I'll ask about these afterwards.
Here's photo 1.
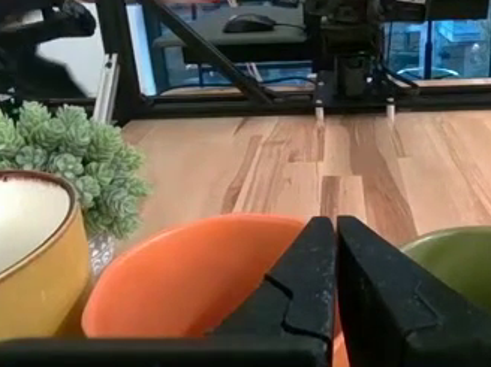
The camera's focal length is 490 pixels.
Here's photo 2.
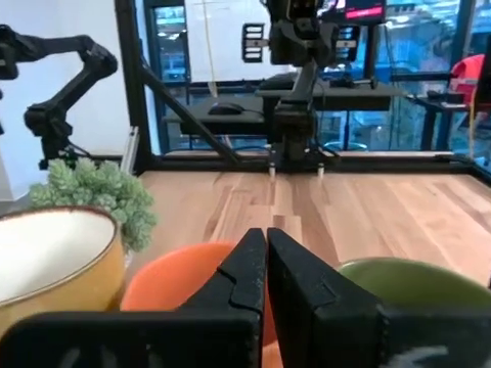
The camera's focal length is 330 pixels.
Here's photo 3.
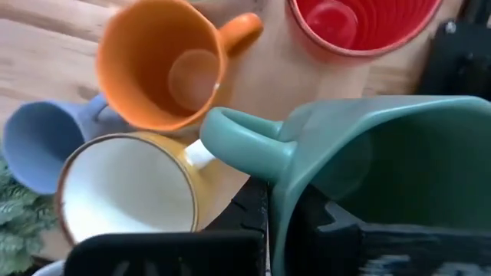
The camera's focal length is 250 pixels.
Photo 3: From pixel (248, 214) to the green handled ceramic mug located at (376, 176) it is 10 cm.
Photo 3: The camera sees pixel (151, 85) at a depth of 22 cm.
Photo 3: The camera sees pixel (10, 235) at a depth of 24 cm.
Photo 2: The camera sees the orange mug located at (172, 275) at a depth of 18 cm.
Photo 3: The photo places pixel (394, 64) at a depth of 28 cm.
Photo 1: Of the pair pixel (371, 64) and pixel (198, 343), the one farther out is pixel (371, 64).
